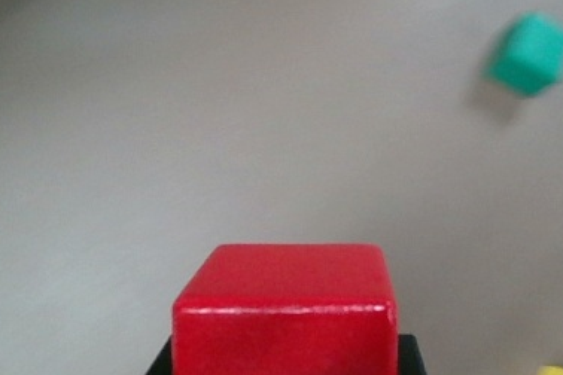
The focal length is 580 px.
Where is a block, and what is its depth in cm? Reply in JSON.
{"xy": [285, 334], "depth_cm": 11.9}
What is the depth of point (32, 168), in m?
0.42
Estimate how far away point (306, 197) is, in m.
0.46
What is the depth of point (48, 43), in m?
0.44
